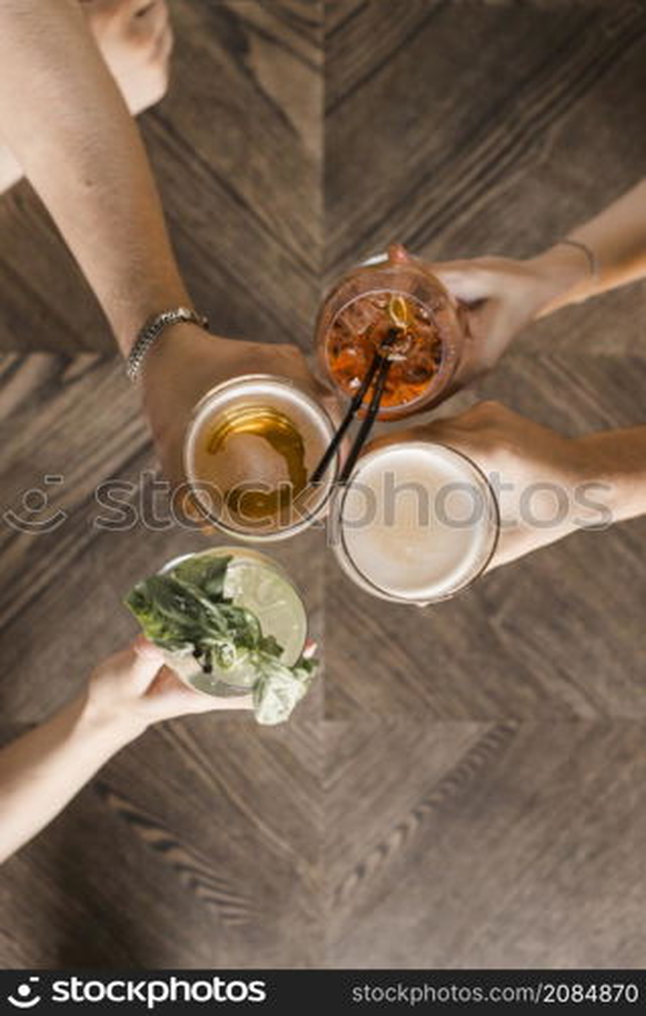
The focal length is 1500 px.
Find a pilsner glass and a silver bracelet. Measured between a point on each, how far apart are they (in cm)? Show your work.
Pilsner glass: at (415, 523), depth ≈ 81.6 cm
Silver bracelet: at (155, 332), depth ≈ 89.5 cm
Offset across the image ≈ 18.8 cm
Depth offset = 89.5 - 81.6 = 7.9 cm
Distance = √(offset across the image² + depth offset²) = √(18.8² + 7.9²) = 20.4 cm
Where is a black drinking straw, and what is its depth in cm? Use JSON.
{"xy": [354, 409], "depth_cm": 80.7}
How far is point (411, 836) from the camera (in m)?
1.124
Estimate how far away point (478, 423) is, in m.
0.868
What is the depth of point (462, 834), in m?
1.127
